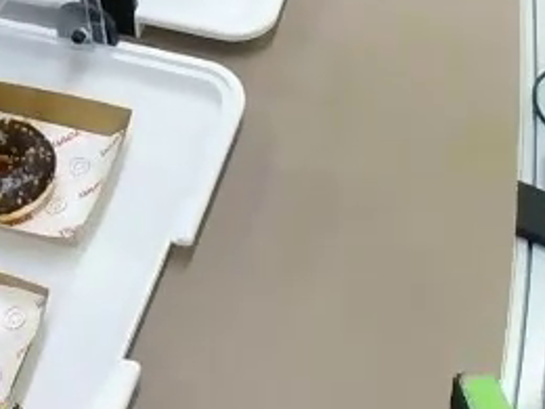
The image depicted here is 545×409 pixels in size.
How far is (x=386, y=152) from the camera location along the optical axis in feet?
2.127

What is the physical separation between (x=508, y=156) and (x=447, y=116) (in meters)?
0.066

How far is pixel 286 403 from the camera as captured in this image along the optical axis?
518mm

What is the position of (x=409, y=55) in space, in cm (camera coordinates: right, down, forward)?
(13.4, -14.1, 71.6)

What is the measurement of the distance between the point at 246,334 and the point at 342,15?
35.4cm

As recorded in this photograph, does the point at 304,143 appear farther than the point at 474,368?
Yes

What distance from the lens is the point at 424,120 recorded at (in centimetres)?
67.2

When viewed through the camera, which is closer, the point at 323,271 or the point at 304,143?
the point at 323,271

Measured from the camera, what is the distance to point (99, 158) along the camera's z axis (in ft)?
2.004

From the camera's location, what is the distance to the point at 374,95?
2.242 ft

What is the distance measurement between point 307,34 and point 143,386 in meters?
0.376

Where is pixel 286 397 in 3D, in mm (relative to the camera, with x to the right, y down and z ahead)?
(11, 134, 520)

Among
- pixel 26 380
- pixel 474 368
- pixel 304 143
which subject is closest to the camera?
pixel 26 380

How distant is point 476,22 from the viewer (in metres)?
0.755

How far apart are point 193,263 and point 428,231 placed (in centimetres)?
19.0

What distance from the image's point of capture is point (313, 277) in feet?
1.889

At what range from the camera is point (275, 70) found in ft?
2.269

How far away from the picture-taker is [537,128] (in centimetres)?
86.9

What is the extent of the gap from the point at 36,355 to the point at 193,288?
126 millimetres

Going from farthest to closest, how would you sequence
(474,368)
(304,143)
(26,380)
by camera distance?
(304,143) > (474,368) > (26,380)

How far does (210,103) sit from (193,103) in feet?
0.048

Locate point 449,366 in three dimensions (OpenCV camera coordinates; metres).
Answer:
(0.132, 0.118, 0.544)
